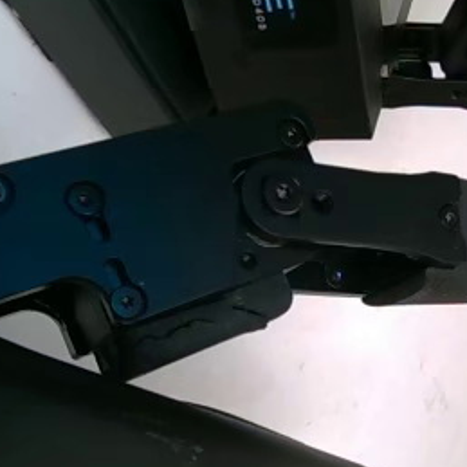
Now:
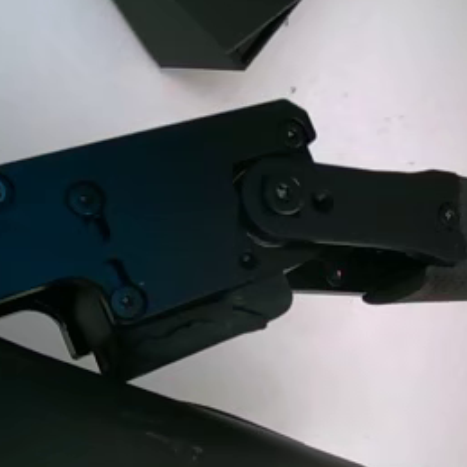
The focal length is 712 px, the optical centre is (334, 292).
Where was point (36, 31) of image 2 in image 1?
out of view
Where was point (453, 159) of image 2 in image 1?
hidden
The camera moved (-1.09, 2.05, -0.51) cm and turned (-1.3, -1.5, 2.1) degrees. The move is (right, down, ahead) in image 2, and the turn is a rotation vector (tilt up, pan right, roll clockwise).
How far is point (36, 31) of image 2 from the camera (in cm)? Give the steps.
Same point in image 1: out of view, so can't triangulate
Depth ≈ 19.4 cm
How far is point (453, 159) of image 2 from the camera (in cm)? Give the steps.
Same point in image 1: hidden, so can't triangulate
Depth ≈ 39.1 cm
